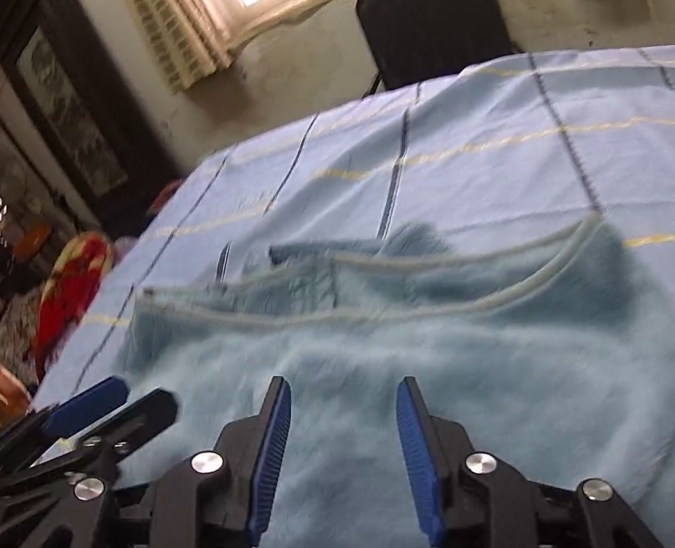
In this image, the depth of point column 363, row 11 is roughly 39.1 in.
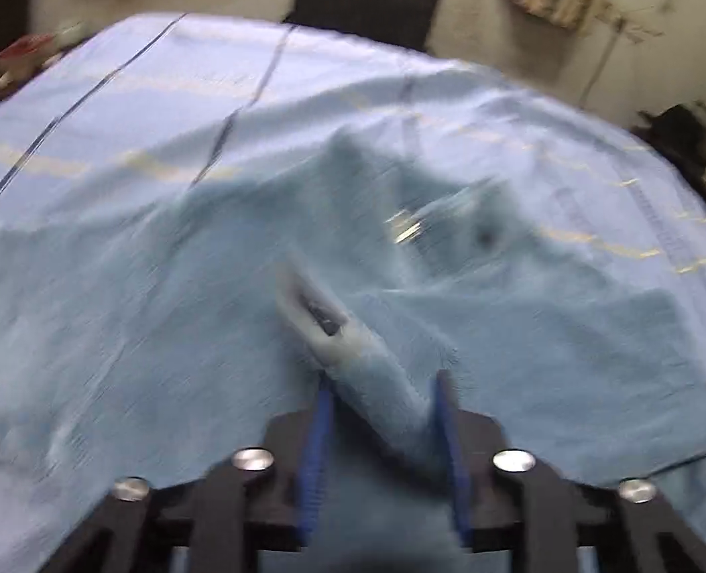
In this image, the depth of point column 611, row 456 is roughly 6.4 in.
